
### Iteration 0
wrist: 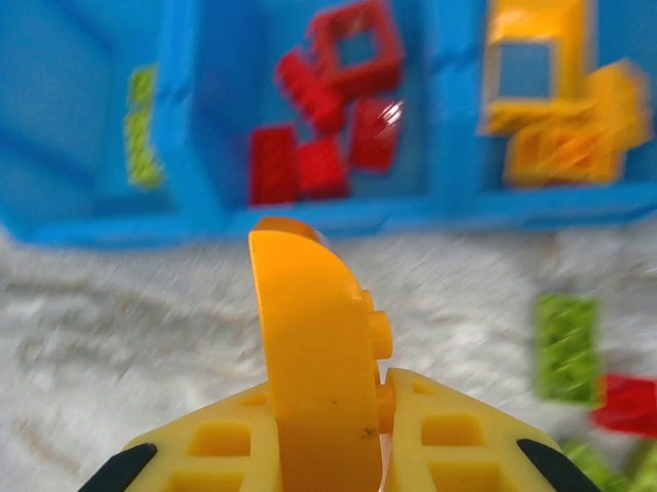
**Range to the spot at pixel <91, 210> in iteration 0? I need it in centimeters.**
about 33.9 cm

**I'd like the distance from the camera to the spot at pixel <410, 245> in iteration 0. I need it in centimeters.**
about 29.2 cm


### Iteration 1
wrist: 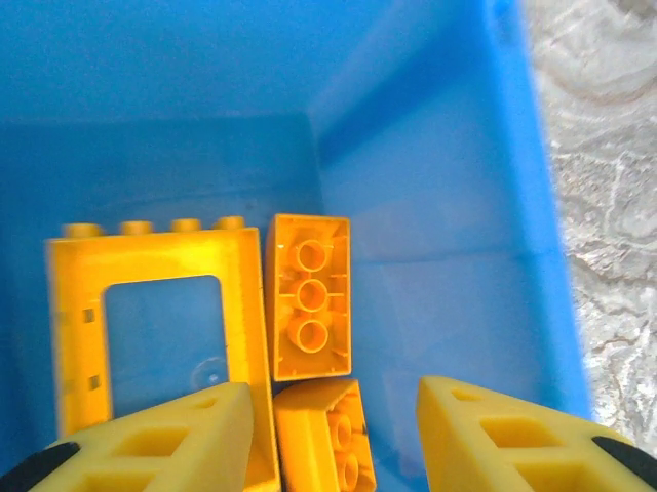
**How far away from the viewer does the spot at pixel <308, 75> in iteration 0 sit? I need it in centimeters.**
about 29.9 cm


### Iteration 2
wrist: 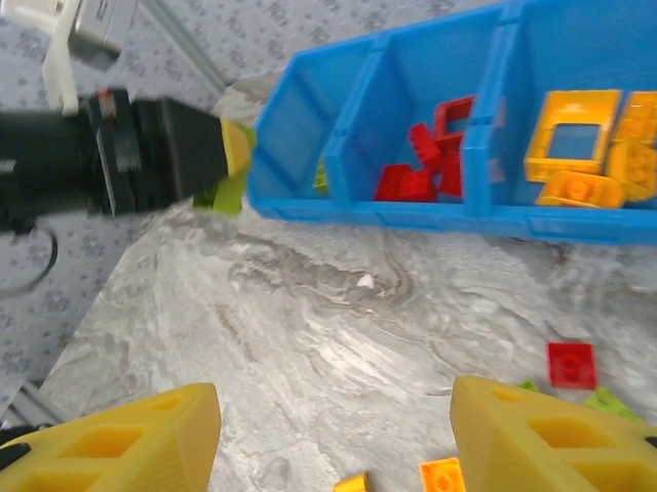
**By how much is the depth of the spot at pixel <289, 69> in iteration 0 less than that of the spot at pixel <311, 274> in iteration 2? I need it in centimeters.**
20.3 cm

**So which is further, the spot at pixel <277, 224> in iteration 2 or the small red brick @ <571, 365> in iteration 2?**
the spot at pixel <277, 224> in iteration 2

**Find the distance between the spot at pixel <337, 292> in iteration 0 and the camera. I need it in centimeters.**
about 6.9 cm

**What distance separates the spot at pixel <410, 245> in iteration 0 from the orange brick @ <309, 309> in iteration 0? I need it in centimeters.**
about 23.1 cm

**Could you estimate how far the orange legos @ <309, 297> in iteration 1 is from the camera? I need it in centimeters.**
about 16.0 cm

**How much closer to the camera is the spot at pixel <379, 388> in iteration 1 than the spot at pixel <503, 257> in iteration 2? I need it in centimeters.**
23.9 cm

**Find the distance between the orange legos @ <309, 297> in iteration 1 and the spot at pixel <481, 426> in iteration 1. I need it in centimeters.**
about 9.9 cm

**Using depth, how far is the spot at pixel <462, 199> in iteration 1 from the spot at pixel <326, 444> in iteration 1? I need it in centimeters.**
about 10.1 cm

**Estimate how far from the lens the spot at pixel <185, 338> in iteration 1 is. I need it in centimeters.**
about 16.0 cm

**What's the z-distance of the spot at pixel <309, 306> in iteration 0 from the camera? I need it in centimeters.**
about 6.9 cm

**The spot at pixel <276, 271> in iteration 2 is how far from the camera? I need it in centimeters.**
about 54.0 cm

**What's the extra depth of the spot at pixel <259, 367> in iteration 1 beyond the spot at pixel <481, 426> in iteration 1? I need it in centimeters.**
about 8.6 cm

